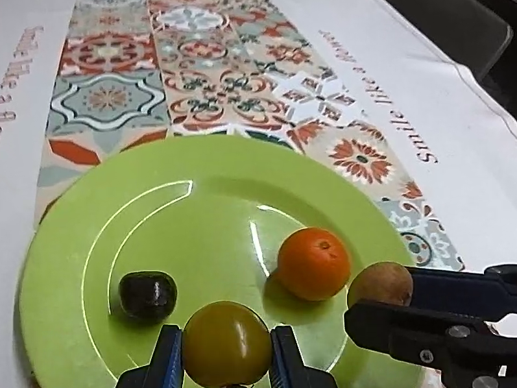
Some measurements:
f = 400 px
In image terms, the vertical direction the round lime-green plastic plate at <101, 248> must move to reach the round yellow-green fruit at <228, 346> is down.
Horizontal move in the image needed to bring the bright orange mandarin at <313, 263> to the round lime-green plastic plate at <101, 248>: left.
The small glossy dark fruit at <148, 295>, compared to the round yellow-green fruit at <228, 346>, appears on the left side in the image.
Pushing the round lime-green plastic plate at <101, 248> to the round yellow-green fruit at <228, 346> moves it, in depth from the camera, closer
toward the round yellow-green fruit at <228, 346>, the camera-relative depth direction for the bright orange mandarin at <313, 263>: closer
